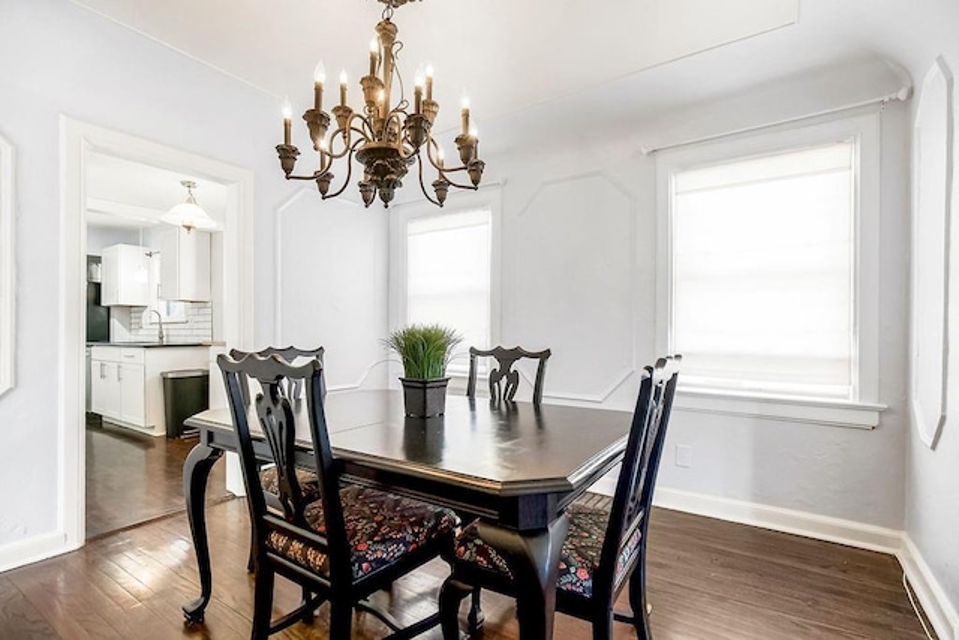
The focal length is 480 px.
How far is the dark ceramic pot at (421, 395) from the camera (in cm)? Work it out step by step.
Edge pixels: (400, 378), (449, 378)
Physical size ≈ 19.0 cm
Apparent size = 449 - 400 = 49 px
Depth = focal length * physical size / apparent size = 480 * 19.0 / 49 = 186.1 cm
